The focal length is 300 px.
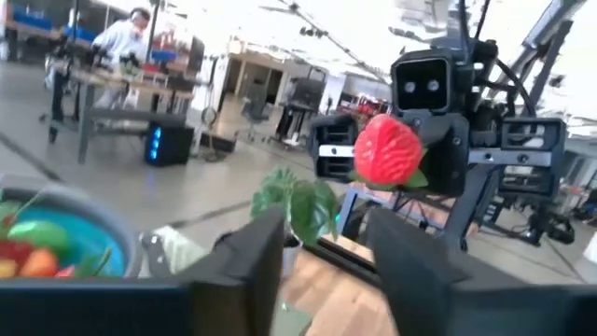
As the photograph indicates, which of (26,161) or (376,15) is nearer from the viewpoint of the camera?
(26,161)

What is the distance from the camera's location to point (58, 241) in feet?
0.753

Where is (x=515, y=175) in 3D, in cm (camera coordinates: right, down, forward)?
(16.1, 0.3, 22.4)

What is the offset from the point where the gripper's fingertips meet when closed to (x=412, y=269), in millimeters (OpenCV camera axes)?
(17, 5, -37)

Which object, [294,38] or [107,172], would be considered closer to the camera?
[107,172]

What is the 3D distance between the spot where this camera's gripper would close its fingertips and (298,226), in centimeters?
43.0

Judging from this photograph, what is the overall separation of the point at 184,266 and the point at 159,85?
12.457 ft

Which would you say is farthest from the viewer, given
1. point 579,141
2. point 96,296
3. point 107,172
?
point 579,141

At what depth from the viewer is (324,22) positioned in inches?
197.67

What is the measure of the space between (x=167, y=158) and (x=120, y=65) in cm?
116.6

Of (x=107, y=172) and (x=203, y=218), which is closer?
(x=203, y=218)

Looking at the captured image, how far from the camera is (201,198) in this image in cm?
314.9

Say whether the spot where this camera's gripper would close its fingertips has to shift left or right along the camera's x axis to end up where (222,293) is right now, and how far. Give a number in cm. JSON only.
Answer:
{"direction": "left", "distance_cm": 2.2}

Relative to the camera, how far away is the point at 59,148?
3.269 meters

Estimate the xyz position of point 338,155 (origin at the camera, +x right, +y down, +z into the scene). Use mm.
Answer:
(35, -14, 280)

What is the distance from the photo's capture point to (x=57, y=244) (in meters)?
0.228

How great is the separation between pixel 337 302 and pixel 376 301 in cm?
10.0

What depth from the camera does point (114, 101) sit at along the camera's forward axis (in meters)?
3.441

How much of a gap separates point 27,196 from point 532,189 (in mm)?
402

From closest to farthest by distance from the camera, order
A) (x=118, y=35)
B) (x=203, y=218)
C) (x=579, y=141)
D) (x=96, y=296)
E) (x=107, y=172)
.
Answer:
1. (x=96, y=296)
2. (x=203, y=218)
3. (x=107, y=172)
4. (x=118, y=35)
5. (x=579, y=141)

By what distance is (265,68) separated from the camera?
546.5 cm

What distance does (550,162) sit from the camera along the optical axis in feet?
0.661

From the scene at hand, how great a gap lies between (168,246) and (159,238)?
0.052ft

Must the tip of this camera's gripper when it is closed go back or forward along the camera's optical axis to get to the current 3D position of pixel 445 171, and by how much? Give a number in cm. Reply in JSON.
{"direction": "forward", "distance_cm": 11.2}

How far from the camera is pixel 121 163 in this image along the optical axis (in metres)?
3.412

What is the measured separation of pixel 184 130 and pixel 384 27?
140.62 inches

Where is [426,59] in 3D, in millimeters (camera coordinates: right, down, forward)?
(103, -90, 244)
